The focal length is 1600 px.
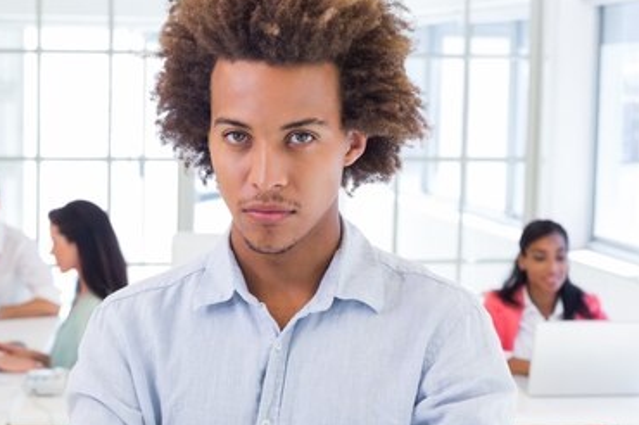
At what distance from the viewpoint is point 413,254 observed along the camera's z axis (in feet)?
21.2

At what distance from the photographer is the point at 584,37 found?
633 cm

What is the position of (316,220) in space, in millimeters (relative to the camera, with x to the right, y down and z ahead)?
(-3, 8, 1585)

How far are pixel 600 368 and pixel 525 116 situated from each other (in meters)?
2.44

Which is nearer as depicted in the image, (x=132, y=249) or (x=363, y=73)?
(x=363, y=73)

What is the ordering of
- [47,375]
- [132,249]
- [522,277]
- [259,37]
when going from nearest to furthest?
[259,37], [47,375], [522,277], [132,249]

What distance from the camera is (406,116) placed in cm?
165

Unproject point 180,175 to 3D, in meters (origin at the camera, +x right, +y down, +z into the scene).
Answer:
(-0.54, -0.14, 6.23)

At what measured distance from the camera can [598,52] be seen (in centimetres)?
635

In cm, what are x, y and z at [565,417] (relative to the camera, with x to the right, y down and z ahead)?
(63, 52, 407)

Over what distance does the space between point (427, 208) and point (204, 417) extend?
16.1 ft

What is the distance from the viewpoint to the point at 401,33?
163 centimetres

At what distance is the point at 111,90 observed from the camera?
622cm

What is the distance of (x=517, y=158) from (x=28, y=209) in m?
1.96

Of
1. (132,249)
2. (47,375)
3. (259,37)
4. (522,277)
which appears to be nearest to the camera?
(259,37)

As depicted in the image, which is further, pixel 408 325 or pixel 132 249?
pixel 132 249

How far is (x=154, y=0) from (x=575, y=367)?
2.74 meters

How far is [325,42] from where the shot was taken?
60.8 inches

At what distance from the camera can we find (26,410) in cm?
395

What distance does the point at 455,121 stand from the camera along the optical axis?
6484 millimetres

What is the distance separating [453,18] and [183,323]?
4971 millimetres

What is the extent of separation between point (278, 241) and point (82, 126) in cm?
475
